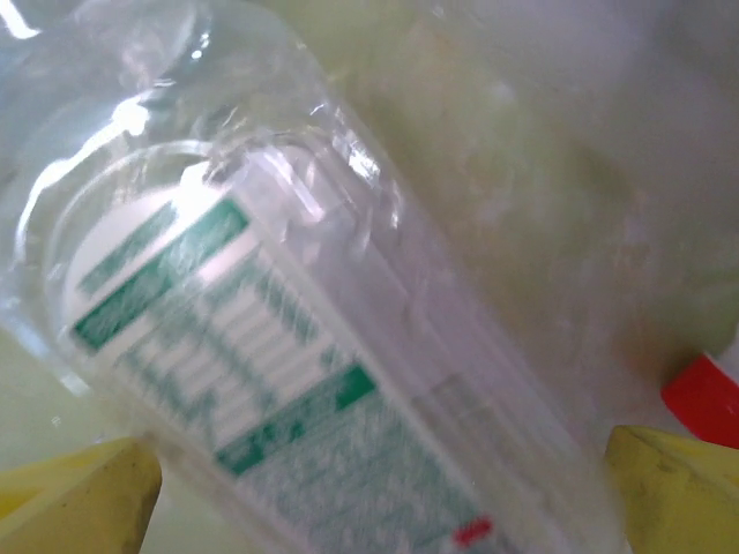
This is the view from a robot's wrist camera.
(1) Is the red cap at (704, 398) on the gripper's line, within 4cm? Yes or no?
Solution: No.
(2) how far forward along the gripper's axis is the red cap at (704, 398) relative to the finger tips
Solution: 2.3cm.
